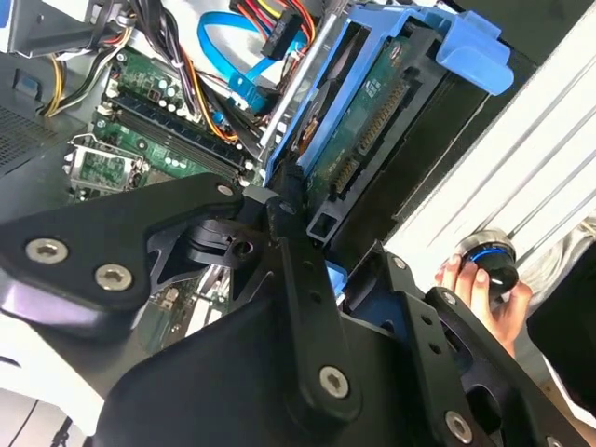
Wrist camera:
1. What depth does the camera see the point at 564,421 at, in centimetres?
8.4 centimetres
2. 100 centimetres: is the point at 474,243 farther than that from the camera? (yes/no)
No
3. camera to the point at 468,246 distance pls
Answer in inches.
17.6 inches
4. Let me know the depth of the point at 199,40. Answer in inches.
7.8 inches
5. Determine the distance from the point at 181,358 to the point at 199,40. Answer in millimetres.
186 millimetres
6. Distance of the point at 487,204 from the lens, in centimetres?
43.1 centimetres
